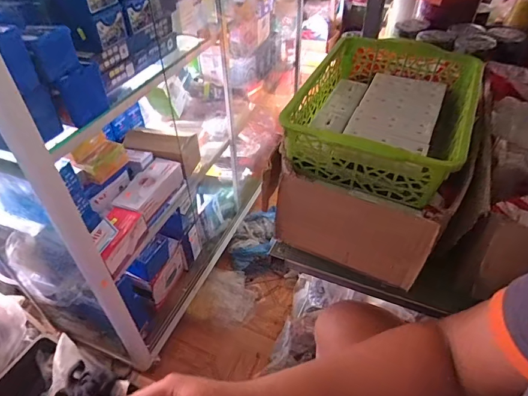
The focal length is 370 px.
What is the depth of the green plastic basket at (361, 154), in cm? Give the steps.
Edges: (287, 104), (467, 159)
Physical size ≈ 27.0 cm
Size in the image = √((467 - 287)² + (159 - 104)²) = 188 px
Depth = focal length × physical size / size in the image = 370 × 27.0 / 188 = 53.1 cm
